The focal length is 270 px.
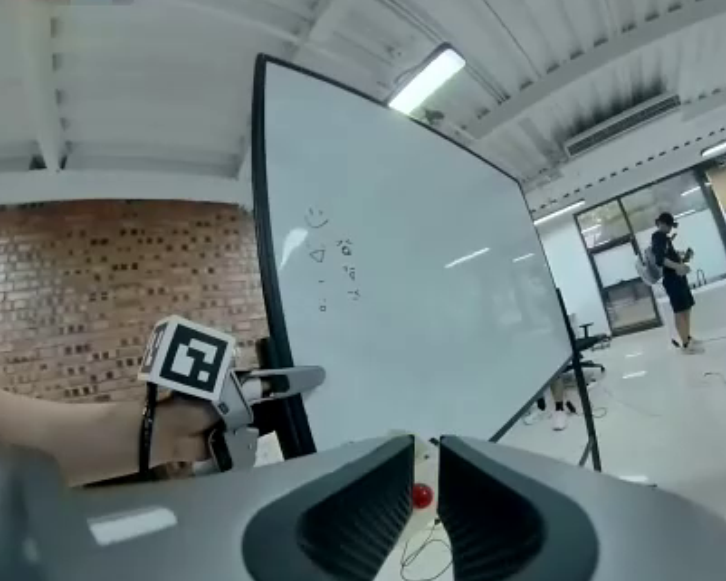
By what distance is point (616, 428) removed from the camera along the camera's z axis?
1.27m

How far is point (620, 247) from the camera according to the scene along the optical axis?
2780mm

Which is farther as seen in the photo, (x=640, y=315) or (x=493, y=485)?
(x=640, y=315)

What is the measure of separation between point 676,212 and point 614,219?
35.94 inches

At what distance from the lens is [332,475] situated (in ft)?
0.24

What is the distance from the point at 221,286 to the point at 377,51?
1.74 metres

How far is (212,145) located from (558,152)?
3.30 metres

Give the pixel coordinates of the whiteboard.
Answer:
(397, 268)

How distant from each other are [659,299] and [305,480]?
4.34 metres

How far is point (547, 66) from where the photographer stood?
139.5 cm

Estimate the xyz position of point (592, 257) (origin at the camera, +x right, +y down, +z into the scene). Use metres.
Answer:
(3.274, -0.528, 3.059)

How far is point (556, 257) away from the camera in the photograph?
3.36 metres

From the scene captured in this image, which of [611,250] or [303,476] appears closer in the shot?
[303,476]

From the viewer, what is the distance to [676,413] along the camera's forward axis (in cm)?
96.8

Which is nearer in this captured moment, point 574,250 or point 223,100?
point 223,100

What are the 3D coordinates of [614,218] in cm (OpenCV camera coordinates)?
(350.6, -112.4, 280.6)

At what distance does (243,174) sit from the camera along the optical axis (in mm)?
2078

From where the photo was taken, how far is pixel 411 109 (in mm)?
1401
